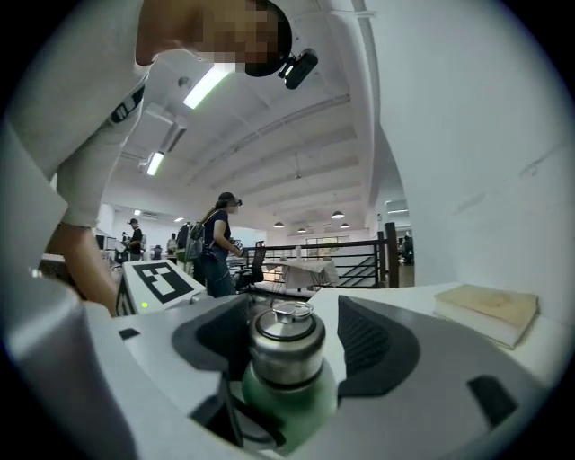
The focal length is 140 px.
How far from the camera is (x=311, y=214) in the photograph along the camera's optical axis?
5.961 metres

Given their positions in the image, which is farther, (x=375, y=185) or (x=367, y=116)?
(x=375, y=185)

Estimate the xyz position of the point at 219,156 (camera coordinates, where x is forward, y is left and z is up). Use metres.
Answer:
(3.166, 1.915, 1.982)

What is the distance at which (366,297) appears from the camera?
16.53 inches

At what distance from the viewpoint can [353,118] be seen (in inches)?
87.81

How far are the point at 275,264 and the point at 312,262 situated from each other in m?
0.607

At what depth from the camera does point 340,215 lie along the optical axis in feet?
17.109

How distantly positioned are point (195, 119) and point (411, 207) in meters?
3.678

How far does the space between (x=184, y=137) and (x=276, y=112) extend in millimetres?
2228

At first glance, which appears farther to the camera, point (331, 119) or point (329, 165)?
point (329, 165)

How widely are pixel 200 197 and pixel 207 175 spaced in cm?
100.6

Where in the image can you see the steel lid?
(287, 339)

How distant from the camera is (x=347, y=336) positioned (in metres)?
0.079

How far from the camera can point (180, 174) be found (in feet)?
12.346

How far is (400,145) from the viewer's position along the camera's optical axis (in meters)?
0.753

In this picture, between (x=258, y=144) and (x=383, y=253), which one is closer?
(x=383, y=253)

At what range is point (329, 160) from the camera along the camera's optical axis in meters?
3.971

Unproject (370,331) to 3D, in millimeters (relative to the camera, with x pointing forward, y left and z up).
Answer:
(60, -46, -58)
